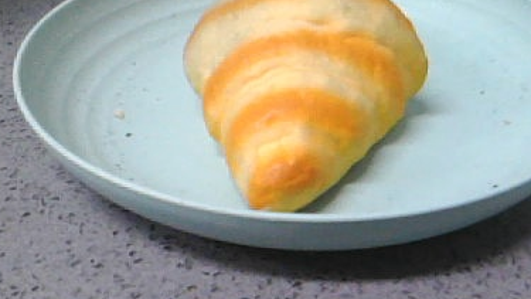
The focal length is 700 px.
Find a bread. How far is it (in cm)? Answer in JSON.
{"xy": [303, 81], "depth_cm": 20.7}
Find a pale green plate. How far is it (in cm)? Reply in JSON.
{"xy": [89, 97], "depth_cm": 25.4}
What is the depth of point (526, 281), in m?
0.195
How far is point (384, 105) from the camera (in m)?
0.224
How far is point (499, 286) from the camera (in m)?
0.193
